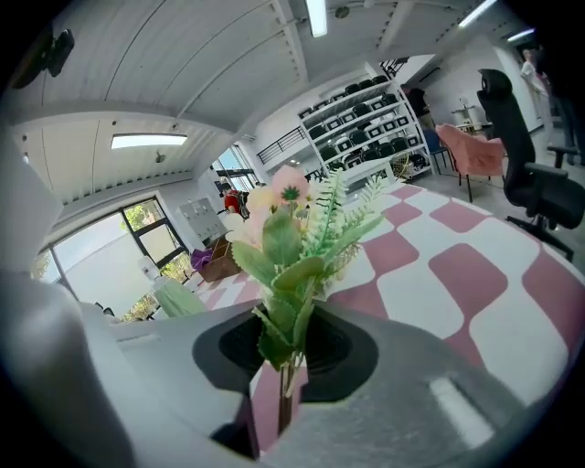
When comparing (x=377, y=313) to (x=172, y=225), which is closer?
(x=377, y=313)

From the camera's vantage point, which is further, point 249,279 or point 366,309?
point 249,279

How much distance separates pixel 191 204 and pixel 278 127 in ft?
18.17

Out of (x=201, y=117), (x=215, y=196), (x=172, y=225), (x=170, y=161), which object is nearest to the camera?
(x=201, y=117)

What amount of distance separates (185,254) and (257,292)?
12.354 feet

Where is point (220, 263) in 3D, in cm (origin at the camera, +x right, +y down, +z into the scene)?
(-21.5, 10.4, 40.1)

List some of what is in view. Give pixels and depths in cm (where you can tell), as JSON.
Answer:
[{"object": "flowers", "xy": [291, 228]}, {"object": "vase", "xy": [180, 297], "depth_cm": 15.3}]

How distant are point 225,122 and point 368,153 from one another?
296.1 cm

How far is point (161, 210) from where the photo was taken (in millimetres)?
2666

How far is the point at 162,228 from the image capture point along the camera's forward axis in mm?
2630

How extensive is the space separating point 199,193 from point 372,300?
14.966 feet

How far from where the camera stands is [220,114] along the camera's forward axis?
80.78 inches

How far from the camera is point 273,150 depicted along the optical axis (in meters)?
6.33

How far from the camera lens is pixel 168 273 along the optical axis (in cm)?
246.6

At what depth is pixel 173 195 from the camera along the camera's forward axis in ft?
9.27

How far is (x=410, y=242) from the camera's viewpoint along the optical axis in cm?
15.7

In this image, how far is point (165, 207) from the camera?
8.627ft

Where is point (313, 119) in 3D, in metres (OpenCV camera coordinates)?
(0.447, -2.014, 2.080)
